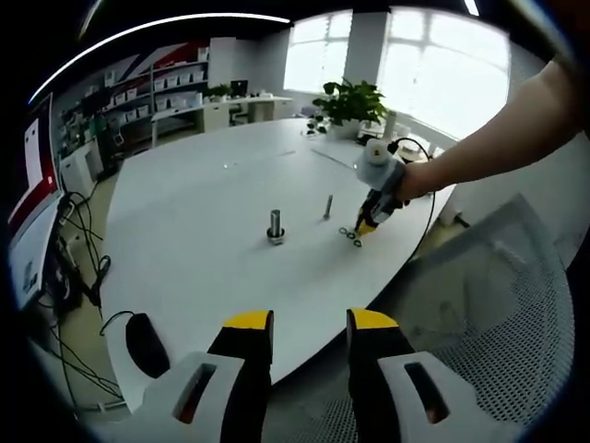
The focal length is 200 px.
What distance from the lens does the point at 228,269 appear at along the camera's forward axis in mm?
314

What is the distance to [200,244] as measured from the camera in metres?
0.35

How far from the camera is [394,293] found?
1.108 feet

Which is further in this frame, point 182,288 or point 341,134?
point 341,134

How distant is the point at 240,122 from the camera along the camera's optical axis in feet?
13.08

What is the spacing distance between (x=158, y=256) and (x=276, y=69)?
5156mm

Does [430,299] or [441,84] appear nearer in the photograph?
[430,299]

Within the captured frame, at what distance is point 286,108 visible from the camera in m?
3.18

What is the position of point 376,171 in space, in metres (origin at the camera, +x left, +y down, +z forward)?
(-0.108, -0.083, 0.281)

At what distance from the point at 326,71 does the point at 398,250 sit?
3.88 meters

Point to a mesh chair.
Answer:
(497, 305)

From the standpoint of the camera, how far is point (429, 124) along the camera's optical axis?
198.3 cm

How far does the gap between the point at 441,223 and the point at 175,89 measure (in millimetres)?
6473

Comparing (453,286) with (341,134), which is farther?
(341,134)

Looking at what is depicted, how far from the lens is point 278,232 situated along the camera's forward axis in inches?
14.21

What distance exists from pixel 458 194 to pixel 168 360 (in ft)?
8.90

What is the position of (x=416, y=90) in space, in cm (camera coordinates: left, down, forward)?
(-148.5, -181.7, 187.5)

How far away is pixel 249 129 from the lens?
101.0cm
